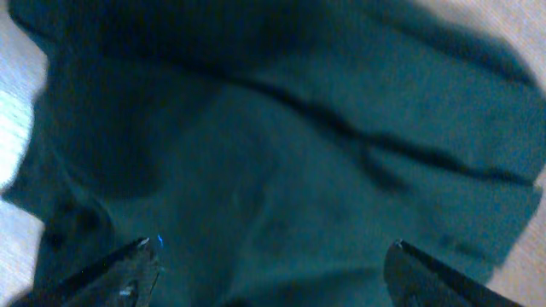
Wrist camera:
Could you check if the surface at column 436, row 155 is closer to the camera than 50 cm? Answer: yes
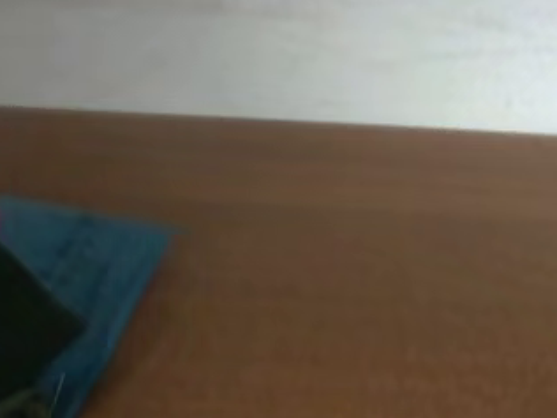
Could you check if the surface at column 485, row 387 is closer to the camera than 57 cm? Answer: yes
